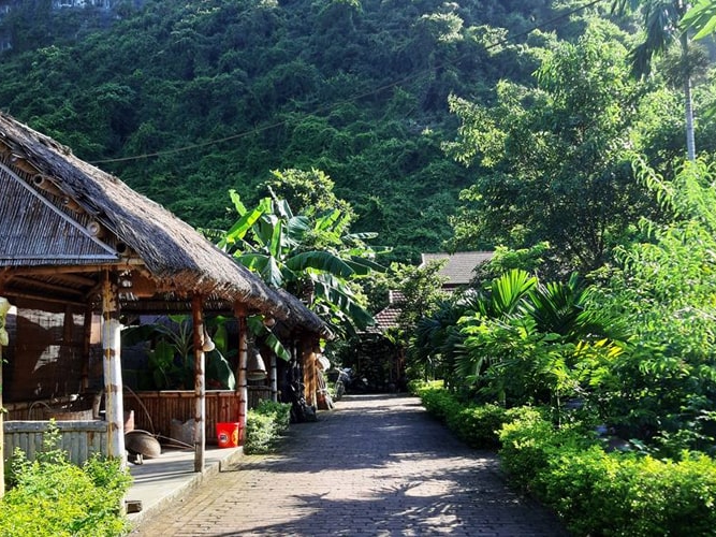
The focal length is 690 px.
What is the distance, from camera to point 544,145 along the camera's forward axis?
18.1 m

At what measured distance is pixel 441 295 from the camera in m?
27.3

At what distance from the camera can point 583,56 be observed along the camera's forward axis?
1725 cm

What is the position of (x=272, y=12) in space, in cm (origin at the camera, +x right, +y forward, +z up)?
(-733, 5879, 2181)

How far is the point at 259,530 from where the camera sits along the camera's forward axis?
7.00 meters

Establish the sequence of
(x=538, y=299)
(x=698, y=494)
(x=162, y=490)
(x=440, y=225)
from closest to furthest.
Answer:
(x=698, y=494) < (x=162, y=490) < (x=538, y=299) < (x=440, y=225)

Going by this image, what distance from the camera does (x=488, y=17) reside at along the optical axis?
56.7m

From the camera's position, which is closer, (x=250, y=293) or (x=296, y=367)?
(x=250, y=293)

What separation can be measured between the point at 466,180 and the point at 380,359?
15861 millimetres

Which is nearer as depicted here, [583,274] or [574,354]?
[574,354]

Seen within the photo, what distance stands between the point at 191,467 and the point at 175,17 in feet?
186

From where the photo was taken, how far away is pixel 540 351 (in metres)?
8.83

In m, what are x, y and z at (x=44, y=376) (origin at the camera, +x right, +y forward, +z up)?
(-5.53, 11.98, -1.91)

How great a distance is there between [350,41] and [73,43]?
25.0m

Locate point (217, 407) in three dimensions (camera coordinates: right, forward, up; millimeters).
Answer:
(-2792, 13630, -2758)

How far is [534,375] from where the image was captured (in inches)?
362

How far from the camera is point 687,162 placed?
6.61 m

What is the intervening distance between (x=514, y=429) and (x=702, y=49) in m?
13.2

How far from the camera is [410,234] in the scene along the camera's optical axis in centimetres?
4185

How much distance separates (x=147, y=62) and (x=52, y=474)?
2131 inches

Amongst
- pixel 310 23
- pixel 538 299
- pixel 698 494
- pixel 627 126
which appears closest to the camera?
pixel 698 494

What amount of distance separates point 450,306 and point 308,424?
5171mm

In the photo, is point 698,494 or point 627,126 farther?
point 627,126
